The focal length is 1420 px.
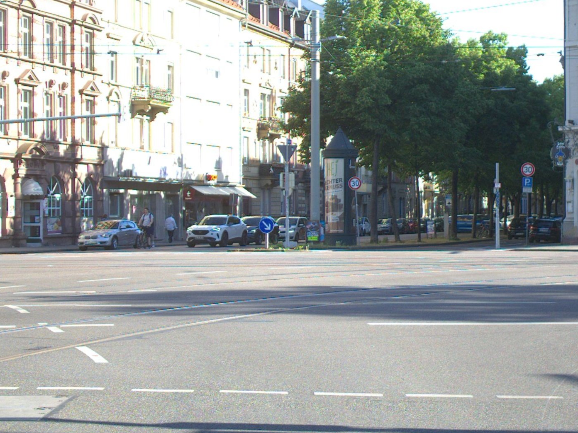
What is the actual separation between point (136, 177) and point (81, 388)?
66.4 meters

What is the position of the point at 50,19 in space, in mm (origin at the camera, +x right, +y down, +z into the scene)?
(-11721, -9617, 70099)

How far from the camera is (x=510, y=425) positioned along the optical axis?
959cm

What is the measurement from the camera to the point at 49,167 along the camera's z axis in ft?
228

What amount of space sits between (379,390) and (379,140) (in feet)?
204

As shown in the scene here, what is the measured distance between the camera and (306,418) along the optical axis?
9.71m

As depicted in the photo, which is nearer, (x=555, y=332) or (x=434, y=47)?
(x=555, y=332)

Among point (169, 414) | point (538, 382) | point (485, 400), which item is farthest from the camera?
point (538, 382)

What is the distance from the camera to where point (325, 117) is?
6169 cm

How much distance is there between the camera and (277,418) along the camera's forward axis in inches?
382

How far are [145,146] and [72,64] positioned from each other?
933cm

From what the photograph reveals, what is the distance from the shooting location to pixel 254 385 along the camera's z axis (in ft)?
36.9

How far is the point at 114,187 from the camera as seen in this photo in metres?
76.7

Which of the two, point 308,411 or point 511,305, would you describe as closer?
point 308,411

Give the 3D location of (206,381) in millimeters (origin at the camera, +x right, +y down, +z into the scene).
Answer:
(-671, 1327, 11506)

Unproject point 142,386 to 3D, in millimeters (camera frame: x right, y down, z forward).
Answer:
(-1152, 1338, 11239)

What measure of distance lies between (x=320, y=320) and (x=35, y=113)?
53.3 m

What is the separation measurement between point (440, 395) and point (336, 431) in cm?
202

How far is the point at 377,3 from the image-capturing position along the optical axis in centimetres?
6796

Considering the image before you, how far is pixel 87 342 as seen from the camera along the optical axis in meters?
14.6

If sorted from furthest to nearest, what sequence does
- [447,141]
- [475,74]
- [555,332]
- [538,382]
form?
[447,141] → [475,74] → [555,332] → [538,382]

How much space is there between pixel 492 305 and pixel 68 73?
54538 mm

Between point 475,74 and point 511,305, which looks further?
point 475,74
